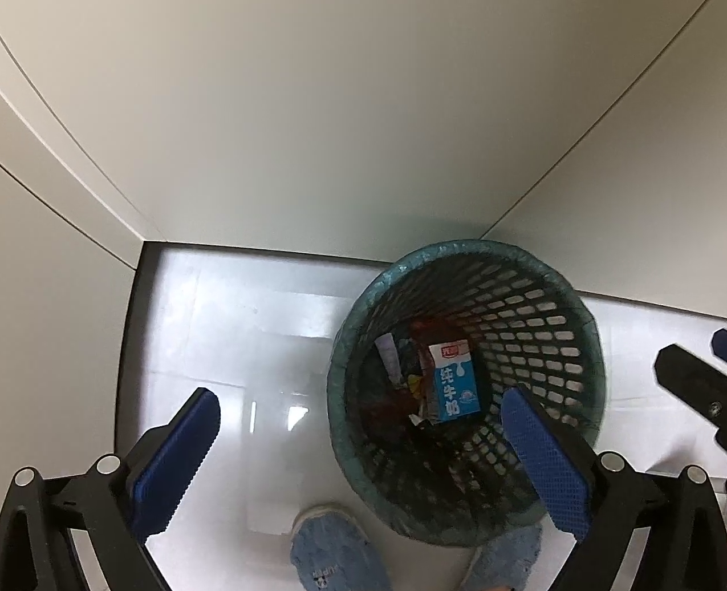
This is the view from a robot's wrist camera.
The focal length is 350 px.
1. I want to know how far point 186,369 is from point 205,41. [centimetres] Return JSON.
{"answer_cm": 47.0}
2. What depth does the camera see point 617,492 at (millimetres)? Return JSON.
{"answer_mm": 53}
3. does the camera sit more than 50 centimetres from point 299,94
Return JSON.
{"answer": false}
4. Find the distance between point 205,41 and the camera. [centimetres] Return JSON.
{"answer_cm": 13.6}
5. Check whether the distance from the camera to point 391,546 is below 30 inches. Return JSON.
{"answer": true}
